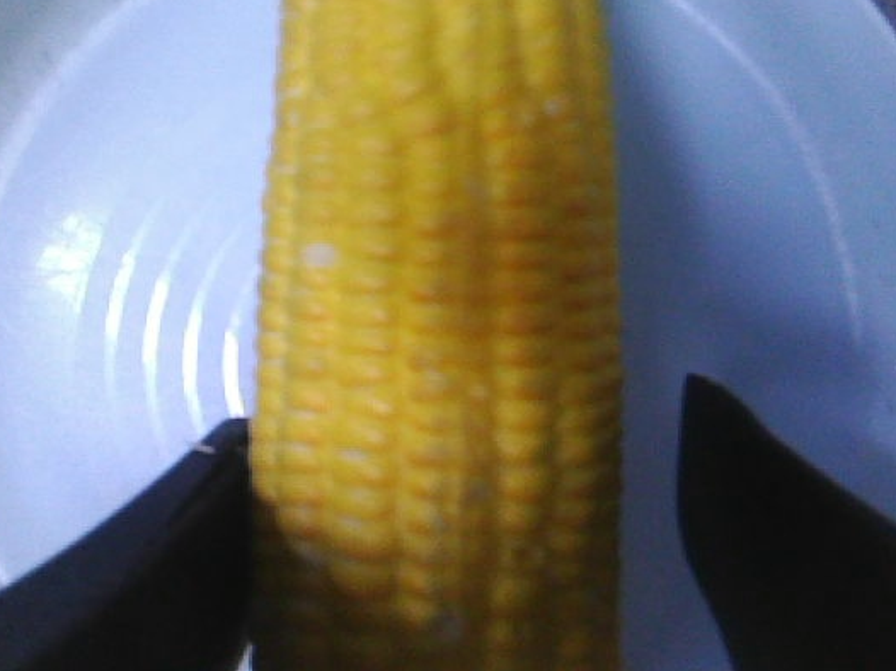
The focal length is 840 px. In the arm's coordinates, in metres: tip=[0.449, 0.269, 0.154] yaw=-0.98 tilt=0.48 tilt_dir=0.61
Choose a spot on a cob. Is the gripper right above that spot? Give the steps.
Cob: at (436, 280)
Where the gripper would land: (486, 474)
Gap right in the picture ~ -0.005 m
Gap up in the picture ~ 0.025 m
Picture right, in the arm's axes = (cos(yaw), sin(yaw)) = (cos(-0.98), sin(-0.98)) = (0.557, -0.830)
Picture up, in the arm's axes = (-sin(yaw), cos(yaw)) = (0.830, 0.557)
Move = gap right * picture right + gap up * picture up = -0.005 * (0.557, -0.830) + 0.025 * (0.830, 0.557) = (0.018, 0.018) m
New position = tip + move = (0.449, 0.269) + (0.018, 0.018) = (0.467, 0.287) m
Length of the move = sqrt(0.018**2 + 0.018**2) = 0.025 m
Lined up (within 0.02 m)? 0.025 >= 0.02, so no
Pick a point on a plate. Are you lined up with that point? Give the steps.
Plate: at (77, 198)
Where the gripper would land: (486, 474)
Gap right in the picture ~ -0.067 m
Gap up in the picture ~ 0.044 m
Picture right, in the arm's axes = (cos(yaw), sin(yaw)) = (cos(-0.98), sin(-0.98)) = (0.557, -0.830)
Picture up, in the arm's axes = (-sin(yaw), cos(yaw)) = (0.830, 0.557)
Move = gap right * picture right + gap up * picture up = -0.067 * (0.557, -0.830) + 0.044 * (0.830, 0.557) = (-0.001, 0.080) m
New position = tip + move = (0.449, 0.269) + (-0.001, 0.080) = (0.448, 0.349) m
Length of the move = sqrt((-0.001)**2 + 0.080**2) = 0.080 m
Lined up (within 0.02 m)? 0.080 >= 0.02, so no
